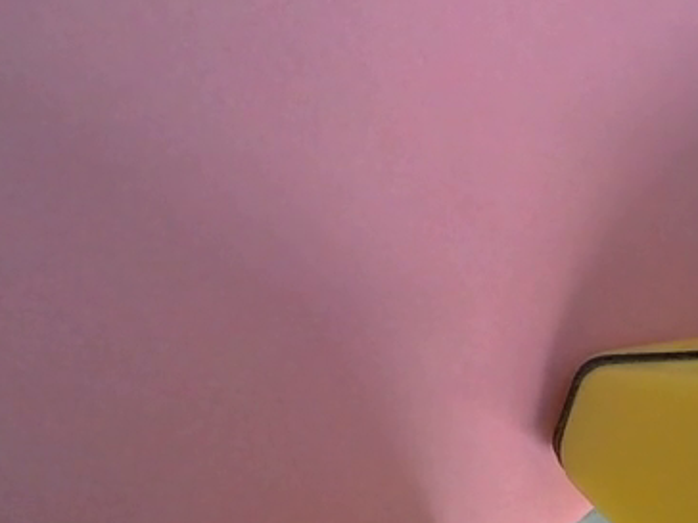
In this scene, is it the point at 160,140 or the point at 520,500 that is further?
the point at 520,500

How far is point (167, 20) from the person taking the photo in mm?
76

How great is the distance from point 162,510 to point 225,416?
0.039ft

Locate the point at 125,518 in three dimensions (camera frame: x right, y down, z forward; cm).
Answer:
(-2.3, 2.7, 7.8)

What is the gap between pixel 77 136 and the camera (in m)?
0.074

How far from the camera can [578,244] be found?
0.104 m

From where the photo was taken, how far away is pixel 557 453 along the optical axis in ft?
0.325

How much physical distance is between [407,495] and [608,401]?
2.8 centimetres

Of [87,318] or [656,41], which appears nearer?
[87,318]

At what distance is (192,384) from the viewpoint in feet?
0.264

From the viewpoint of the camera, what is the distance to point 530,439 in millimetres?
102

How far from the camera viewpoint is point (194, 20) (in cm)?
7.7

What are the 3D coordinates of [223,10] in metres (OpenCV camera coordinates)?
(-0.012, -0.025, 0.078)

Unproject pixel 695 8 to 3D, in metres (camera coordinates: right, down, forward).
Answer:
(0.051, -0.037, 0.111)

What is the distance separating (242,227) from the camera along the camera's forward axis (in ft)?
0.267

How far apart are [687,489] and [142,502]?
0.060 meters

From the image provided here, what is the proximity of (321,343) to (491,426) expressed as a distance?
2.9 centimetres

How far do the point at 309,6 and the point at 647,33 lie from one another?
53 millimetres

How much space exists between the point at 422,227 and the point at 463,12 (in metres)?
0.026

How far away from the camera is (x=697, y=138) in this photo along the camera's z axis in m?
0.114

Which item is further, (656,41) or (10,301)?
(656,41)
